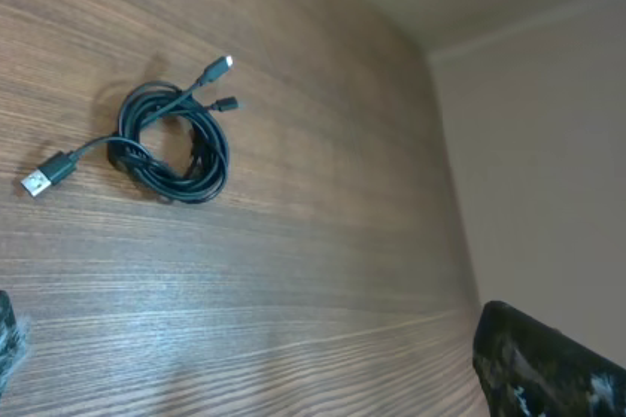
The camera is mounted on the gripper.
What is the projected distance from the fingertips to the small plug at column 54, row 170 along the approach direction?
Looks like 178 millimetres.
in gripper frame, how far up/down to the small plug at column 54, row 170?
The gripper should go 63 millimetres down.
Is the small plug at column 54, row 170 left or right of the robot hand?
Left, no doubt.
